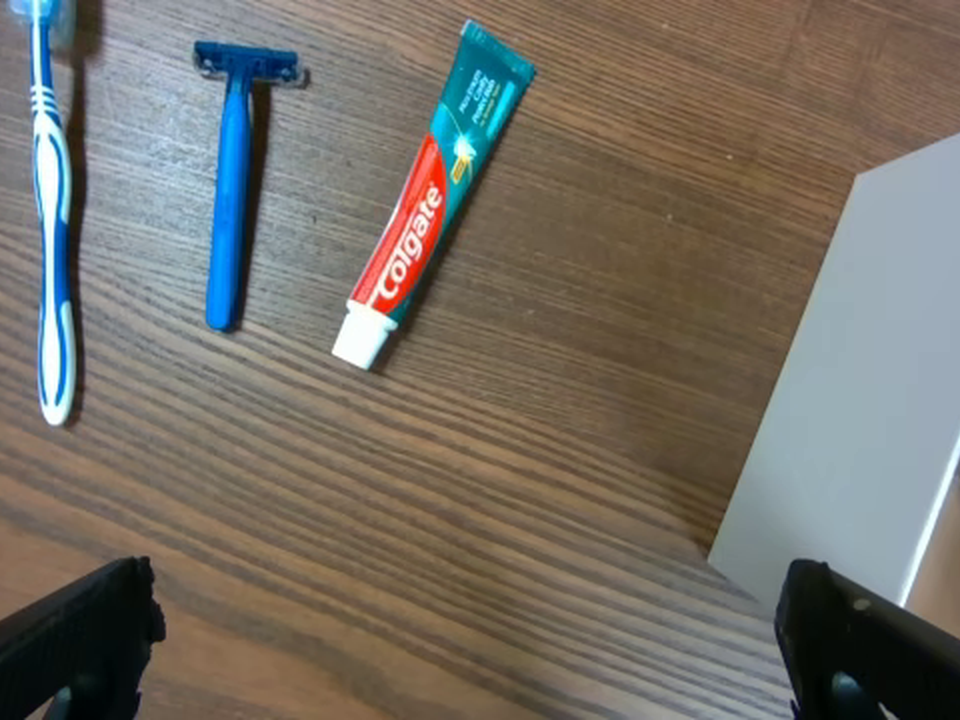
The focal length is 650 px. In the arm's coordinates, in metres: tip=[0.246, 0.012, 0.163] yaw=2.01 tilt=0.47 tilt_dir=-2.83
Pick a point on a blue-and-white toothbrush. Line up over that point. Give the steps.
Blue-and-white toothbrush: at (51, 193)
Spot straight below the gripper: (442, 446)
Error right in the picture ~ -0.153 m
Error up in the picture ~ 0.100 m
Picture right, in the arm's axes = (cos(yaw), sin(yaw)) = (cos(2.01), sin(2.01)) = (-0.425, 0.905)
Picture up, in the arm's axes = (-sin(yaw), cos(yaw)) = (-0.905, -0.425)
Move = error right * picture right + error up * picture up = -0.153 * (-0.425, 0.905) + 0.100 * (-0.905, -0.425) = (-0.025, -0.181) m
New position = tip + move = (0.246, 0.012) + (-0.025, -0.181) = (0.221, -0.169) m
Length of the move = sqrt((-0.025)**2 + (-0.181)**2) = 0.183 m
Lined up before the move (within 0.02 m)? 0.183 >= 0.02, so no
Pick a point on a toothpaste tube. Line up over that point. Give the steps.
Toothpaste tube: at (491, 77)
Spot straight below the gripper: (442, 446)
Error right in the picture ~ 0.019 m
Error up in the picture ~ 0.150 m
Picture right, in the arm's axes = (cos(yaw), sin(yaw)) = (cos(2.01), sin(2.01)) = (-0.425, 0.905)
Picture up, in the arm's axes = (-sin(yaw), cos(yaw)) = (-0.905, -0.425)
Move = error right * picture right + error up * picture up = 0.019 * (-0.425, 0.905) + 0.150 * (-0.905, -0.425) = (-0.144, -0.047) m
New position = tip + move = (0.246, 0.012) + (-0.144, -0.047) = (0.102, -0.035) m
Length of the move = sqrt((-0.144)**2 + (-0.047)**2) = 0.151 m
Lined up before the move (within 0.02 m)? 0.151 >= 0.02, so no
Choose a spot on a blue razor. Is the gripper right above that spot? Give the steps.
Blue razor: at (251, 67)
Spot straight below the gripper: (442, 446)
Error right in the picture ~ -0.076 m
Error up in the picture ~ 0.151 m
Picture right, in the arm's axes = (cos(yaw), sin(yaw)) = (cos(2.01), sin(2.01)) = (-0.425, 0.905)
Picture up, in the arm's axes = (-sin(yaw), cos(yaw)) = (-0.905, -0.425)
Move = error right * picture right + error up * picture up = -0.076 * (-0.425, 0.905) + 0.151 * (-0.905, -0.425) = (-0.104, -0.133) m
New position = tip + move = (0.246, 0.012) + (-0.104, -0.133) = (0.142, -0.121) m
Length of the move = sqrt((-0.104)**2 + (-0.133)**2) = 0.169 m
Lined up (within 0.02 m)? 0.169 >= 0.02, so no
